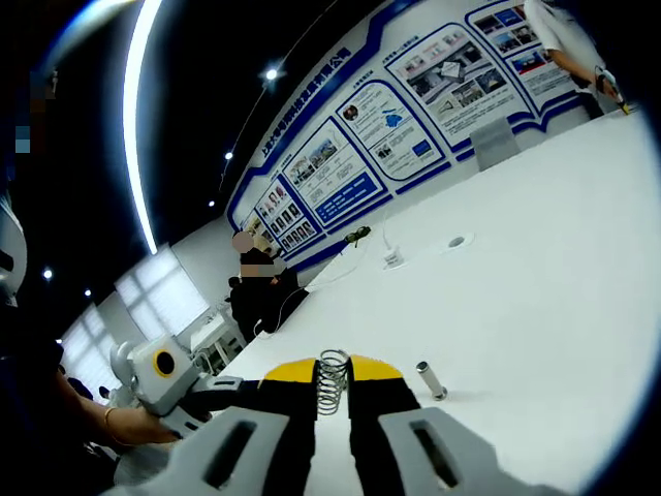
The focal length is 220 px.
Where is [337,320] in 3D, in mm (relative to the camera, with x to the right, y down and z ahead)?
(7, 152, 492)

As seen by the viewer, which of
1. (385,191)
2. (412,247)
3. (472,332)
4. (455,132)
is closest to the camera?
(472,332)

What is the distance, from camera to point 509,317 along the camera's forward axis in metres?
0.186

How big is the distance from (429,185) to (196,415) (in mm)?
2337

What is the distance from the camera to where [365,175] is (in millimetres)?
2329

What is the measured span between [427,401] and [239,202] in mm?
4513

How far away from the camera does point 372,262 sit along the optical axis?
0.692 m

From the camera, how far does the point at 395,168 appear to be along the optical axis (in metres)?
2.098

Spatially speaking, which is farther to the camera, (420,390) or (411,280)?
(411,280)

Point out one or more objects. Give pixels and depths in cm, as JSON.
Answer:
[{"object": "bare pin", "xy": [431, 379], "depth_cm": 16.2}]

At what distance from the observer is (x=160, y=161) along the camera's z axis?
2.148m

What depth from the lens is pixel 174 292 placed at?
3.570 metres

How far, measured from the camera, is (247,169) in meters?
3.345

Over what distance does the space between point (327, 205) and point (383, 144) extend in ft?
3.845

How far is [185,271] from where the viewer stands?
385.7 centimetres

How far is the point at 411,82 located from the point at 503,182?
1.669m

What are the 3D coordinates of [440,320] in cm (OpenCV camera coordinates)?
(15.2, 9.4, 27.6)

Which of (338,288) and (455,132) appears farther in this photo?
(455,132)
